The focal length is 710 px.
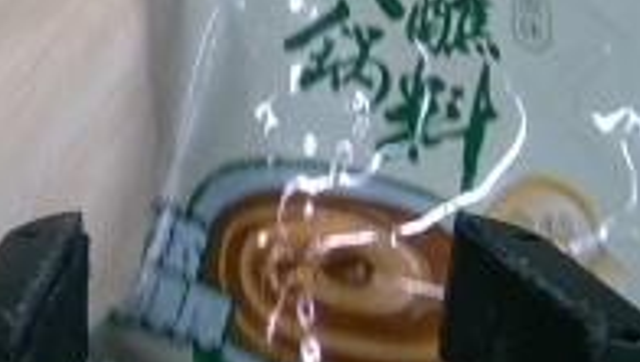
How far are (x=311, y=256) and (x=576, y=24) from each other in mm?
84

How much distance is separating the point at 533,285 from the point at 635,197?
0.086 meters

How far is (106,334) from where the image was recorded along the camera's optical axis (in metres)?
0.119

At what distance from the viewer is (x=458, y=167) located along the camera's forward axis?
147 mm

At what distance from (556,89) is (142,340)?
102 mm

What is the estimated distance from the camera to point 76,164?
0.144m

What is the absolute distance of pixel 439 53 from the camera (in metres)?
0.155

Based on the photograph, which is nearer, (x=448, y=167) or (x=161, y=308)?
(x=161, y=308)

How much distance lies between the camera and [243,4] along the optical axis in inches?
5.69

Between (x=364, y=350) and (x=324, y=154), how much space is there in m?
0.038

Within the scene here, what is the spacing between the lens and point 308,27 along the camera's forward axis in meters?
0.146

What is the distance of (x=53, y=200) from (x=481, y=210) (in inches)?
3.38

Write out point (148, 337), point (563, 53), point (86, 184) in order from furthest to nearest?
1. point (563, 53)
2. point (86, 184)
3. point (148, 337)

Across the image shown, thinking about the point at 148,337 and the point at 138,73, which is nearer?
the point at 148,337

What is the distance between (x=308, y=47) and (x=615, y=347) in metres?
0.089

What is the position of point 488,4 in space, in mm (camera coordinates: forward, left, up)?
(162, -35, 38)

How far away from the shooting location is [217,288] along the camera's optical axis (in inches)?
4.91

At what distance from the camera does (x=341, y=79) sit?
0.477ft

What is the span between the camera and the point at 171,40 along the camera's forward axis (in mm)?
144

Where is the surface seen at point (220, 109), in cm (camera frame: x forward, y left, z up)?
(13.5, 1.9, 1.4)

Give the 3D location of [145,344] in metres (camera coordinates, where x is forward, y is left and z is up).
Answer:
(0.119, 0.030, -0.028)

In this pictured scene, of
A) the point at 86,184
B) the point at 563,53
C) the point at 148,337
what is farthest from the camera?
the point at 563,53

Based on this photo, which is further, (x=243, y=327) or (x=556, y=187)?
(x=556, y=187)
